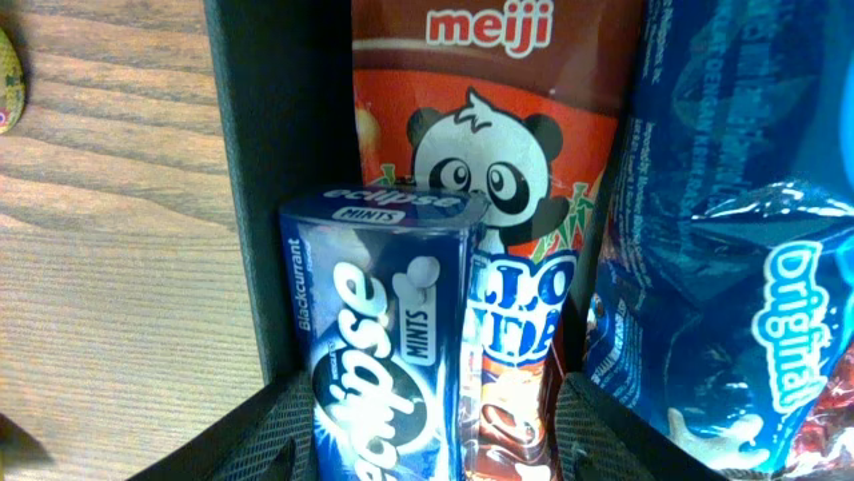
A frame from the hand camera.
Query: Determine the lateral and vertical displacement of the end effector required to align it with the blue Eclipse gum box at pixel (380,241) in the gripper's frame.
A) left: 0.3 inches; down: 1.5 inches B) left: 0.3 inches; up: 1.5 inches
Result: B)
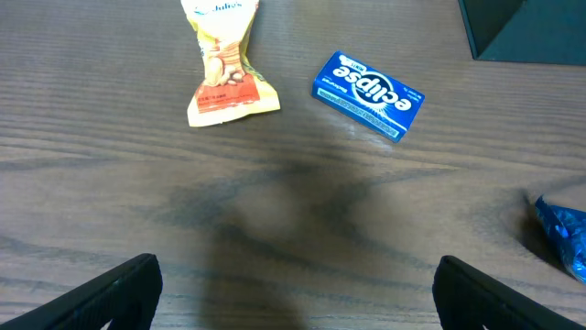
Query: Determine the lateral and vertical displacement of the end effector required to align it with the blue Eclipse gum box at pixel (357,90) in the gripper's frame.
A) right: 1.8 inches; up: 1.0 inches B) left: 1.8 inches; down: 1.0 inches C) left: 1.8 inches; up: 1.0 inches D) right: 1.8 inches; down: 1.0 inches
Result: A)
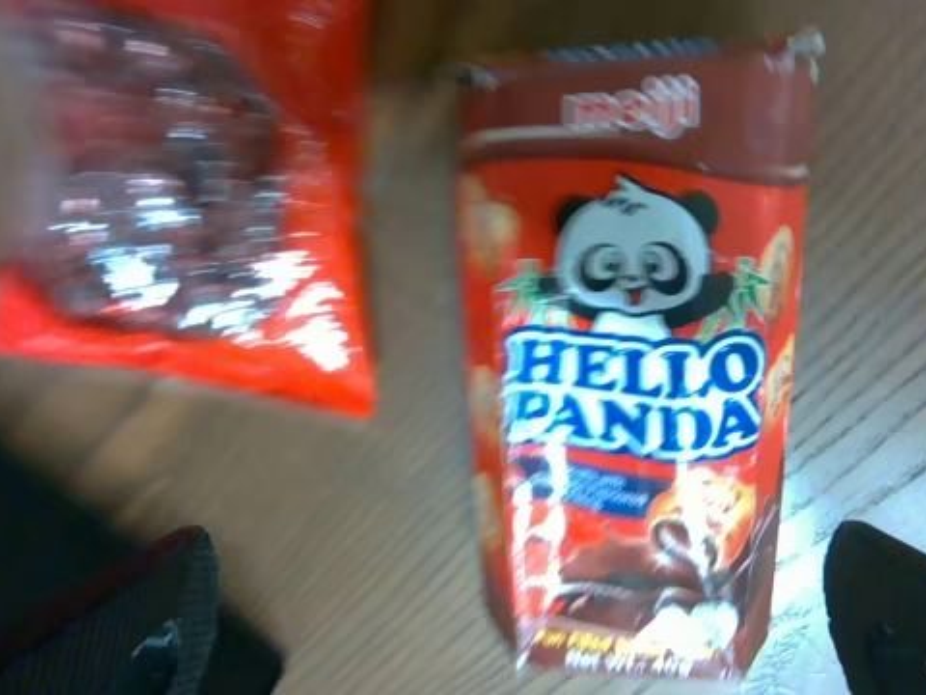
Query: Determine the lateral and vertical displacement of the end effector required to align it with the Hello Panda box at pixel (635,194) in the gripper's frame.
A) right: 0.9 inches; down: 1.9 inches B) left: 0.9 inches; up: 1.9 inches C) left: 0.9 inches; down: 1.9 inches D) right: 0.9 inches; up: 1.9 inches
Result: D)
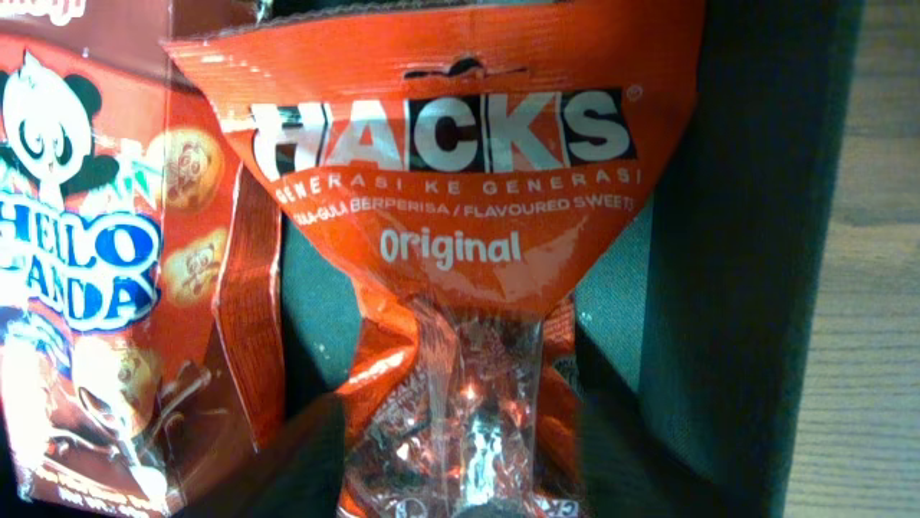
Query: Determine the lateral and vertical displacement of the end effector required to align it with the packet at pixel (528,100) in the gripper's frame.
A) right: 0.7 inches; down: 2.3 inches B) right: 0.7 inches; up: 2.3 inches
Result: B)
